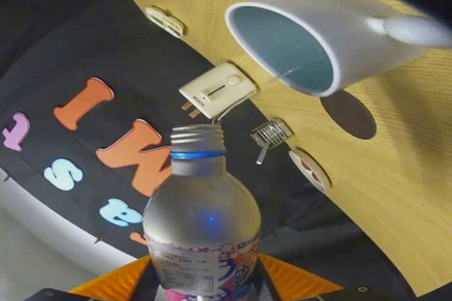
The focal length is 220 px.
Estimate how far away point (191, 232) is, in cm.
9.4
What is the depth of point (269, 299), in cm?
9.1
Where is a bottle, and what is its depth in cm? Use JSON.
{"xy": [201, 246], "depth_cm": 9.4}
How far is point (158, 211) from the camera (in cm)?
10.2
